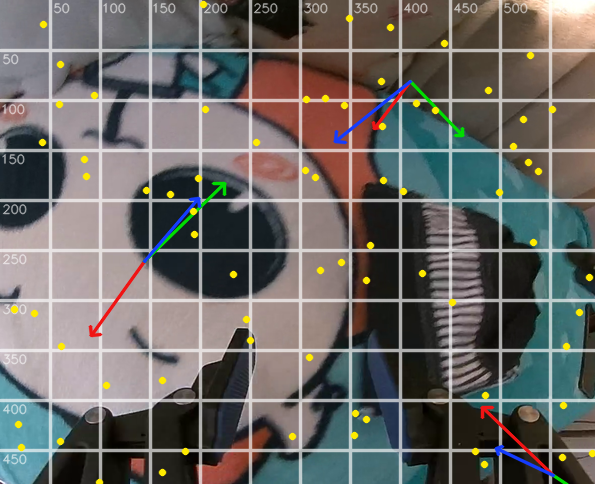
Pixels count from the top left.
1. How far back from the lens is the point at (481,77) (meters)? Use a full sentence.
From the viewpoint of this photo, the point at (481,77) is 0.29 m away.
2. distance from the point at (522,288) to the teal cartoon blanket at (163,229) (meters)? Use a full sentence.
The segment joining the point at (522,288) and the teal cartoon blanket at (163,229) has a length of 0.26 m.
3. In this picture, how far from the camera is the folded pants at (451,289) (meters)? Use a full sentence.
Along the camera's viewing axis, the folded pants at (451,289) is 0.18 m out.
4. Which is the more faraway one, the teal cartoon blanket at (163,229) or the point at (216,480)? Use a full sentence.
Ranking the teal cartoon blanket at (163,229) and the point at (216,480) by depth, the farther comes out as the teal cartoon blanket at (163,229).
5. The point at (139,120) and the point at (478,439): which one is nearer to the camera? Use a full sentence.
Measured from the camera, the closer of the point at (139,120) and the point at (478,439) is the point at (478,439).
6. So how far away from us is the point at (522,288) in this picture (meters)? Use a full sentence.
The point at (522,288) appears at a camera distance of 0.18 m.
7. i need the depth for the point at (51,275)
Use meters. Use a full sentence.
The point at (51,275) appears at a camera distance of 0.15 m.
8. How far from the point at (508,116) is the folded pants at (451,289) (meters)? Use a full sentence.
The folded pants at (451,289) and the point at (508,116) sit about 0.31 m from each other.
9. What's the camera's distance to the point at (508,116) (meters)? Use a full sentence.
Looking through the camera, the point at (508,116) is about 0.32 m away.
